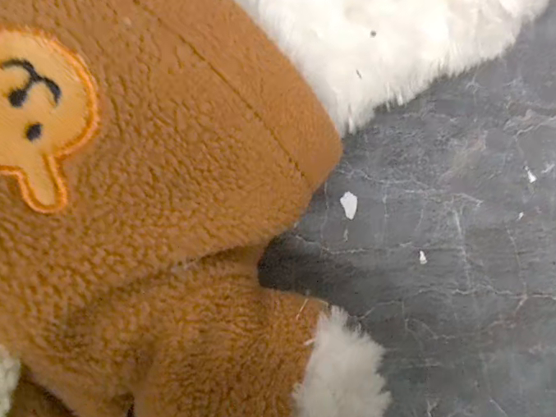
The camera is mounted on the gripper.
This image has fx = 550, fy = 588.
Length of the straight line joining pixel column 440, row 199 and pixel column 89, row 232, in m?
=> around 0.121 m
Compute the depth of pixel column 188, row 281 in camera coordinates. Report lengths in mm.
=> around 148 mm
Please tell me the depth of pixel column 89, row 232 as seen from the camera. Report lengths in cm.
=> around 13.9 cm
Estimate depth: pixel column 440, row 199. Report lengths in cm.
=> around 20.4 cm
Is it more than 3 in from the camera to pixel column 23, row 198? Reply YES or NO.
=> YES
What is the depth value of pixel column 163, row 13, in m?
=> around 0.151 m
